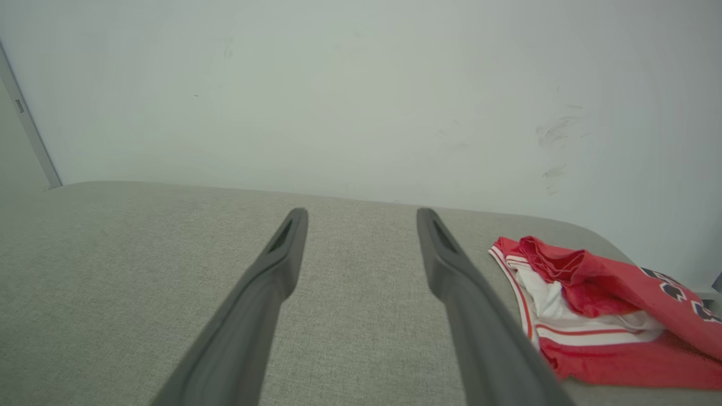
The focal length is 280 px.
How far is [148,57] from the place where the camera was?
0.655 m

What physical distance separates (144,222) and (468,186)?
0.644 meters

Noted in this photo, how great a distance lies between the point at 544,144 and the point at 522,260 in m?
0.393

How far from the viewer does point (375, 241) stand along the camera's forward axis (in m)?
0.374

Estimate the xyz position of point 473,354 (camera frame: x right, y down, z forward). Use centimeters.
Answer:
(2.6, 3.5, 6.0)

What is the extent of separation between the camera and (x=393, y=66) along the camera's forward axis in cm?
57.7

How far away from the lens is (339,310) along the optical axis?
0.268 metres

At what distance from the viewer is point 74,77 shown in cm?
71.2

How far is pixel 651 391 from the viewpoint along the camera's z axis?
20.7 cm

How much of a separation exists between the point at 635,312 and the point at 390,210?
0.322m

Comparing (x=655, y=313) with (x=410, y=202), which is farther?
(x=410, y=202)

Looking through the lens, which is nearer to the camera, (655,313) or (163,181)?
(655,313)

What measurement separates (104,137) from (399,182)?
86.5cm

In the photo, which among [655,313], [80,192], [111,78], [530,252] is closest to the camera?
[655,313]

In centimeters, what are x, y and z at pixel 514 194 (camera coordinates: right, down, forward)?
(36.9, -1.2, 64.8)

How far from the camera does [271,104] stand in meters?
0.653

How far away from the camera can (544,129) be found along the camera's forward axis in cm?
57.7

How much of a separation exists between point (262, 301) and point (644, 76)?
2.531 feet

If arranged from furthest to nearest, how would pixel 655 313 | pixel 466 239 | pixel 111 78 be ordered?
pixel 111 78
pixel 466 239
pixel 655 313

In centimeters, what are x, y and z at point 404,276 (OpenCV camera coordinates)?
(5.2, 8.7, 31.3)

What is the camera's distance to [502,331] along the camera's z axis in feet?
0.197
